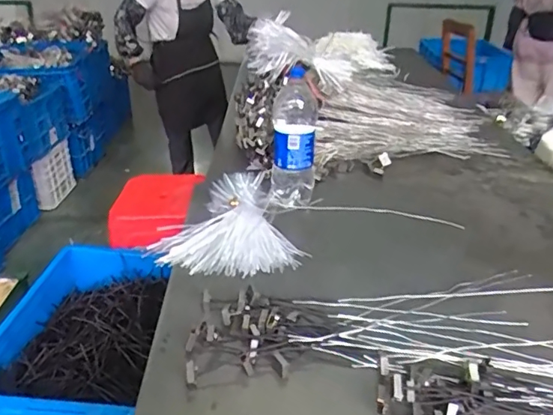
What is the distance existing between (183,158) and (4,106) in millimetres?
879

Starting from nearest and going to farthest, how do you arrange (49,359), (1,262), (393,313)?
(393,313) < (49,359) < (1,262)

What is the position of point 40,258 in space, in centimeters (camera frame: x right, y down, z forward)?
(-121.8, 26.1, 258.6)

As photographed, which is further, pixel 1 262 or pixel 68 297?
pixel 1 262

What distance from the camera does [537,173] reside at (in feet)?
4.411

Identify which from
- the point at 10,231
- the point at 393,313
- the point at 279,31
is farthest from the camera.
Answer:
the point at 10,231

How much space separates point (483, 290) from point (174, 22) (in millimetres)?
2024

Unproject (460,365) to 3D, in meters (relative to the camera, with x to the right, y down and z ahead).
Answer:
(0.280, 0.242, 0.764)

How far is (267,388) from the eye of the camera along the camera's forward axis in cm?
75.3

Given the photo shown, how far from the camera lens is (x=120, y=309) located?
4.036 ft

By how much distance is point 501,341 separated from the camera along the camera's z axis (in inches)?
31.70

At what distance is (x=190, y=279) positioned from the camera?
0.986 m

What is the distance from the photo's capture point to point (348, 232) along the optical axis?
1174 millimetres

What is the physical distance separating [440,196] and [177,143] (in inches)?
66.90

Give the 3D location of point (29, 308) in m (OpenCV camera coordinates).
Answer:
(-0.608, 0.248, 1.236)

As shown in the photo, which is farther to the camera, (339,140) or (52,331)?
(339,140)

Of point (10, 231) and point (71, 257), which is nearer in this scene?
point (71, 257)

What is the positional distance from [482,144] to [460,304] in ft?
2.555

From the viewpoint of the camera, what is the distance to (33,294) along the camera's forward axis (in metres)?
1.281

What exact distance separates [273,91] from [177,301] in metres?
1.029

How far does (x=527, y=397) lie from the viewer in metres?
0.705

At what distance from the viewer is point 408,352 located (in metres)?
0.794

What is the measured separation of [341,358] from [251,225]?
0.407m
